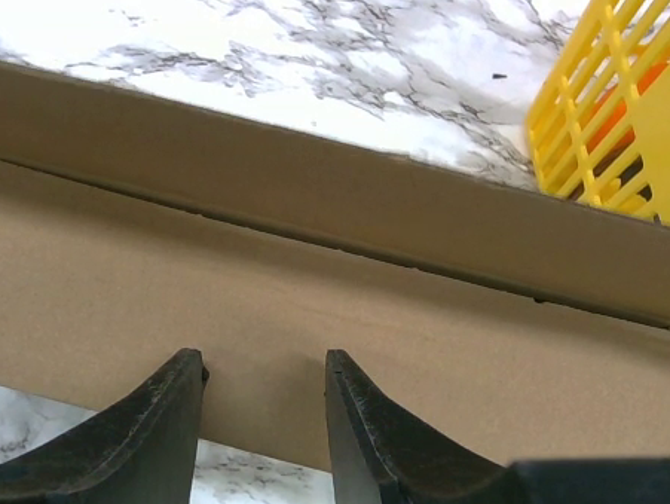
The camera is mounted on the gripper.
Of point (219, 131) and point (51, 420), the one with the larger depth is point (51, 420).
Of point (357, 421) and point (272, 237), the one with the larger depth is point (272, 237).
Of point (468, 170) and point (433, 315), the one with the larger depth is point (468, 170).
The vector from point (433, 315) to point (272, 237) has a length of 2 in.
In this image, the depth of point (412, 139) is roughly 16 in.
